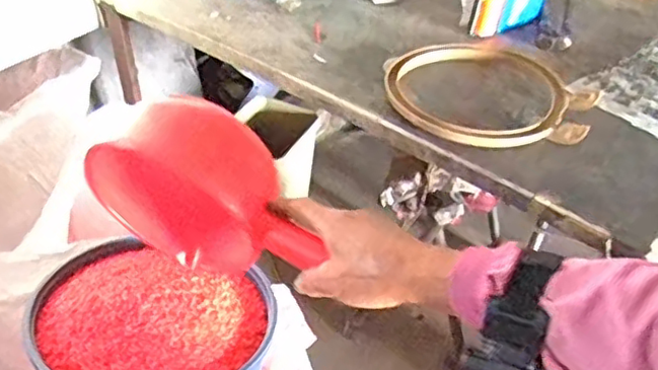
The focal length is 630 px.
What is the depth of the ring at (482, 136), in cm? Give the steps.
Edges: (385, 93), (598, 93)
Physical span: about 28.1 cm
Span in the image = 598 - 385 = 213 px
Depth = focal length * physical span / span in the image = 630 * 28.1 / 213 = 83.1 cm
